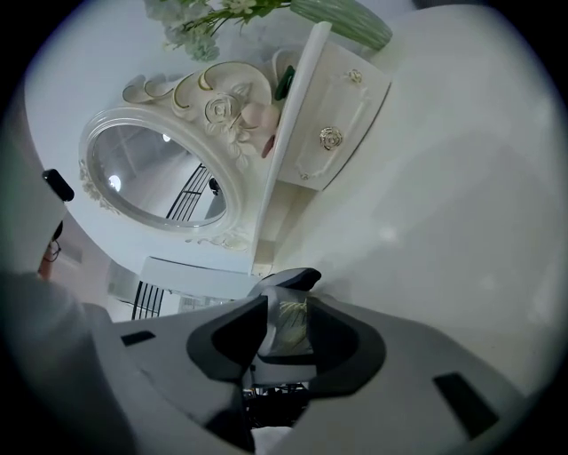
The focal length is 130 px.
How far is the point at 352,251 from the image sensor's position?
0.129 meters

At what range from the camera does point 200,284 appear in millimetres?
1059

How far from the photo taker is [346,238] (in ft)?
0.468

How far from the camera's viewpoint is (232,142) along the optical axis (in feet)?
0.765

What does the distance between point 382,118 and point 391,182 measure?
73 millimetres

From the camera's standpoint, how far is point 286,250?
0.374m

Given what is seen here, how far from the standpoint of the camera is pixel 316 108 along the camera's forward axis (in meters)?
0.097

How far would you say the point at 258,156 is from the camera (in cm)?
26.7

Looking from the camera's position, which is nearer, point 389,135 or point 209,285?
point 389,135

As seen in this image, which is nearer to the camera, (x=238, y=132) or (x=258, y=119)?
(x=258, y=119)

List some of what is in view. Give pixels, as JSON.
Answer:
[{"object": "gold cap", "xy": [291, 325]}]

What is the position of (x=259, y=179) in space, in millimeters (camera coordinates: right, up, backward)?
(-62, 118, -320)

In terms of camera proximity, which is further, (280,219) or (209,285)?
(209,285)

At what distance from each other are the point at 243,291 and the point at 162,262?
0.863 m

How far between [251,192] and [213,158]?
0.133 m

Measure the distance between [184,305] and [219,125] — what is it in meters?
3.654

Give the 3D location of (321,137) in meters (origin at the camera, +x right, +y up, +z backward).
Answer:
(0.039, 0.093, -0.121)

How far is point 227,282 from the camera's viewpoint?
114.6 cm
